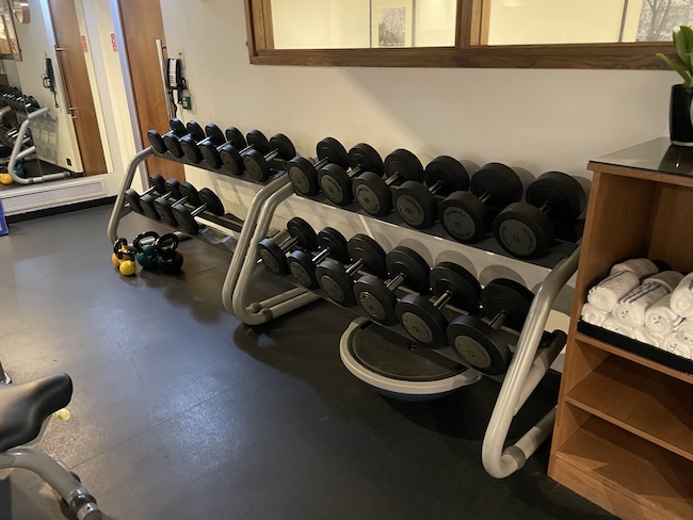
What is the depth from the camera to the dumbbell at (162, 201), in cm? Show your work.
Opposite edges: (171, 179), (171, 224)
Actual size parallel to the image plane ≈ 27.0 cm
Apparent size = 224 − 179 = 45 px
Focal length ≈ 520 px
Depth = focal length × actual size ÷ apparent size = 520 × 27.0 ÷ 45 = 312.0 cm
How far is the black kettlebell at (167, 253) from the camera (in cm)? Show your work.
Opposite edges: (167, 233), (171, 274)
Actual size parallel to the image plane ≈ 25.0 cm
Apparent size = √((171 − 167)² + (274 − 233)²) = 41 px
Depth = focal length × actual size ÷ apparent size = 520 × 25.0 ÷ 41 = 317.1 cm
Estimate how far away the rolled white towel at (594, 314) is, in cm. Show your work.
Opposite edges: (582, 308), (607, 319)
Actual size parallel to the image plane ≈ 7.0 cm
Apparent size = √((607 − 582)² + (319 − 308)²) = 27 px
Depth = focal length × actual size ÷ apparent size = 520 × 7.0 ÷ 27 = 134.8 cm
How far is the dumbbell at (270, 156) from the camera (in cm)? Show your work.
Opposite edges: (246, 172), (291, 142)
Actual size parallel to the image plane ≈ 26.7 cm
Apparent size = √((291 − 246)² + (172 − 142)²) = 54 px
Depth = focal length × actual size ÷ apparent size = 520 × 26.7 ÷ 54 = 257.1 cm
